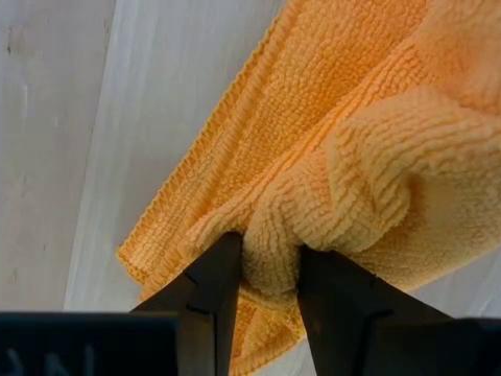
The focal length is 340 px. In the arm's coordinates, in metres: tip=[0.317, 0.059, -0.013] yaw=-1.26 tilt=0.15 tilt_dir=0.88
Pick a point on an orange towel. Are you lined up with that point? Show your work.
Orange towel: at (380, 149)
Going straight down, the gripper lands at: (270, 250)
Error right in the image: about 0.027 m
Error up in the image: about 0.033 m
Image right, in the arm's axes = (cos(yaw), sin(yaw)) = (cos(-1.26), sin(-1.26)) = (0.306, -0.952)
Image up, in the arm's axes = (-sin(yaw), cos(yaw)) = (0.952, 0.306)
Move = error right * image right + error up * image up = 0.027 * (0.306, -0.952) + 0.033 * (0.952, 0.306) = (0.040, -0.016) m
Target = tip + move = (0.317, 0.059) + (0.040, -0.016) = (0.357, 0.043) m
Length of the move = sqrt(0.040^2 + (-0.016)^2) = 0.043 m
Lined up (within 0.02 m)? 0.043 >= 0.02, so no
